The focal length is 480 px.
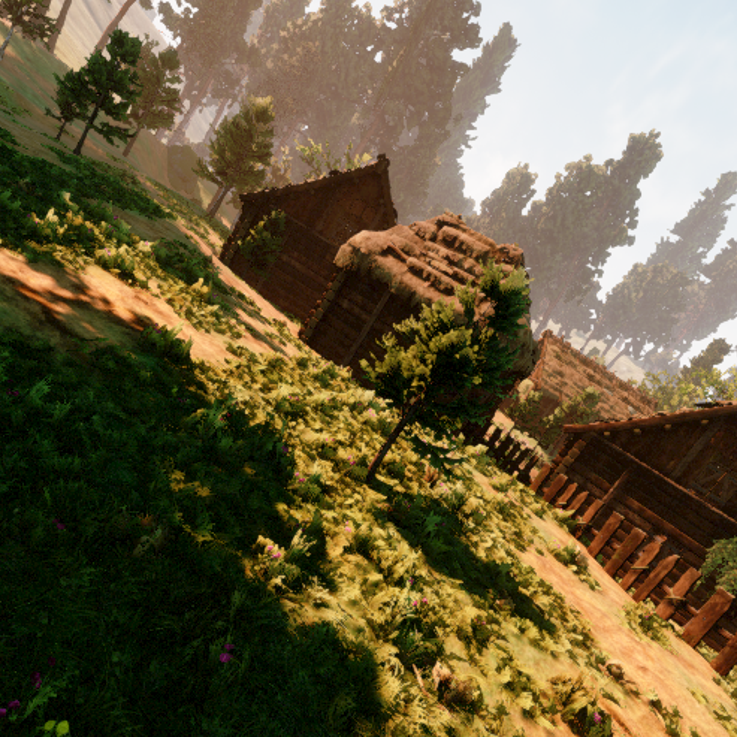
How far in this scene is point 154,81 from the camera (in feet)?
126

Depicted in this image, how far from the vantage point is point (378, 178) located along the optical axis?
22.3 meters

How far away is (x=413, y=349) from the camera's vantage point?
7482 mm

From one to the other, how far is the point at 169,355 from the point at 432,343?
3819 mm

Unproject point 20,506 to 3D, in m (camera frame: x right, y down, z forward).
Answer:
(-2.23, 0.88, 2.94)

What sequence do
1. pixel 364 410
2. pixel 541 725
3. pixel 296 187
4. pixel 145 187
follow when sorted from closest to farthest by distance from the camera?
pixel 541 725
pixel 364 410
pixel 296 187
pixel 145 187

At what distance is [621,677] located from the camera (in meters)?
5.94

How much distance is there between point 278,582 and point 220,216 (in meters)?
60.6

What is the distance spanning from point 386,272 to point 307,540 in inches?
468

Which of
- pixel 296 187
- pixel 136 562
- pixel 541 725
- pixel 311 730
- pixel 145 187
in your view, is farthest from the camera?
pixel 145 187

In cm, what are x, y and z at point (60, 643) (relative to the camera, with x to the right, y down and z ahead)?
(-164, 147, 240)

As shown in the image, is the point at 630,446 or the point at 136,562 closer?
the point at 136,562

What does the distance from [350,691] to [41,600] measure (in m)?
2.05

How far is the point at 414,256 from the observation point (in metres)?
16.1

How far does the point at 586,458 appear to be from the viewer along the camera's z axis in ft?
56.8

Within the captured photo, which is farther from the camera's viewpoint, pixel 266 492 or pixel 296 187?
pixel 296 187

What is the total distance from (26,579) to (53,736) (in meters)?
0.95

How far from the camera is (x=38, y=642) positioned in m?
2.35

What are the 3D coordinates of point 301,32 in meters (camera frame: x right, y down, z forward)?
(-10.61, -51.96, 77.45)

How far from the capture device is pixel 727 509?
15385mm

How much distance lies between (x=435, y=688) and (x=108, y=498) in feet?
9.76

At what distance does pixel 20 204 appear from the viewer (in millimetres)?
8393
